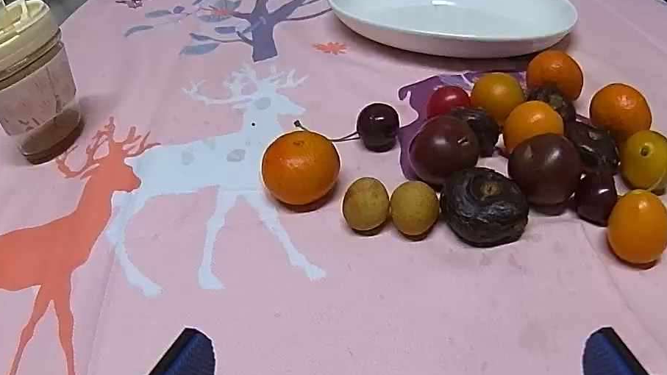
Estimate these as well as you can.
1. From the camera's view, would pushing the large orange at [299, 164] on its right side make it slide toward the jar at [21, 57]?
Yes.
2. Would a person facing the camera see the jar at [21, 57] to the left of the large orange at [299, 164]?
No.
